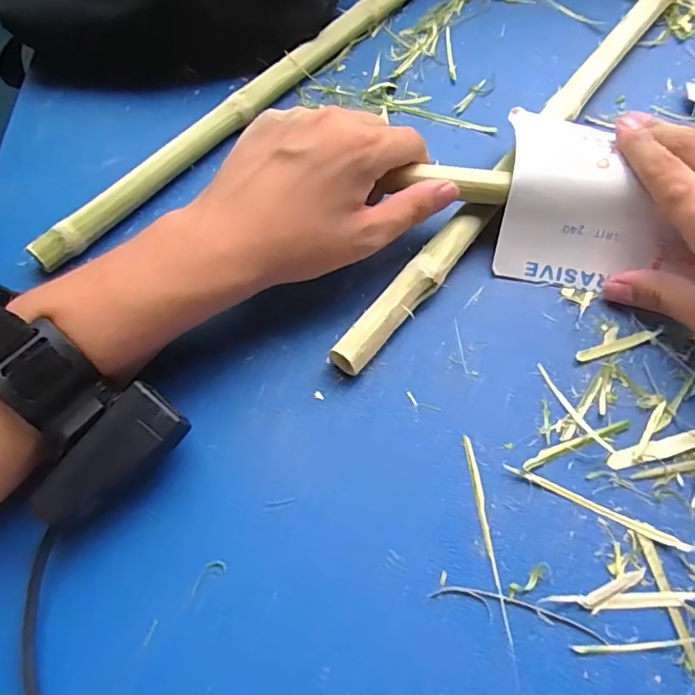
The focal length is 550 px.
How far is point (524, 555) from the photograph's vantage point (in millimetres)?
266

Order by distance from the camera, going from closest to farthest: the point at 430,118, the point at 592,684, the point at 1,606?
the point at 592,684 < the point at 1,606 < the point at 430,118

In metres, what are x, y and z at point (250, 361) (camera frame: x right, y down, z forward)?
(-0.055, 0.007, 0.313)

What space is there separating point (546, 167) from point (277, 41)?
234mm

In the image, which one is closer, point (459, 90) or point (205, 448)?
point (205, 448)

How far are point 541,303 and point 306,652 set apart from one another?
215 millimetres

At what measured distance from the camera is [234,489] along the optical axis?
0.280 meters

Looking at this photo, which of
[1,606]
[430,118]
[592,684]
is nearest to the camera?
[592,684]

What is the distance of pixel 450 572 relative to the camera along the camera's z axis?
0.868ft

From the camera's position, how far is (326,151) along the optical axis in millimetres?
272

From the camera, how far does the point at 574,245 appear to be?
319mm

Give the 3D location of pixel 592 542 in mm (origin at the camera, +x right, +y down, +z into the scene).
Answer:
(113, 89, 269)

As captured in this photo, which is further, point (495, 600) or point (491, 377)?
point (491, 377)

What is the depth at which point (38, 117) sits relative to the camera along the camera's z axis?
40.5cm

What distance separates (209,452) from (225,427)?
15mm

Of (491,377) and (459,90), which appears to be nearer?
(491,377)

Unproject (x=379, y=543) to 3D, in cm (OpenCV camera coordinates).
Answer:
(1.5, 9.1, 27.1)

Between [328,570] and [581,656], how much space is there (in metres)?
0.112

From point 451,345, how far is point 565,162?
0.124 meters

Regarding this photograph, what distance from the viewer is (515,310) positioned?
0.320m

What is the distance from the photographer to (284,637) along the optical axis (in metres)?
0.256

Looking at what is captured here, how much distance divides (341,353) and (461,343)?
0.070m

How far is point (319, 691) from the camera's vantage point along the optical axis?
24.6cm
